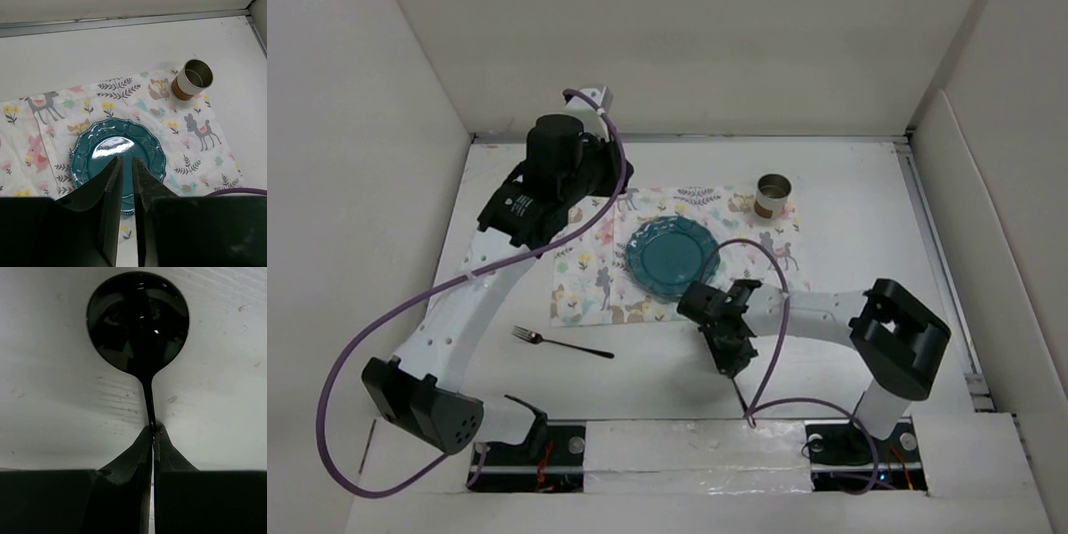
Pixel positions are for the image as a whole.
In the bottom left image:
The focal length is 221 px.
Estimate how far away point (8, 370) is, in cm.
11.0
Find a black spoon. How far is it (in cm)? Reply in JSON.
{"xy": [137, 319], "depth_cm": 9.1}
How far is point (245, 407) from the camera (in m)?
0.138
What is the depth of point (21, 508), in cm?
3.0
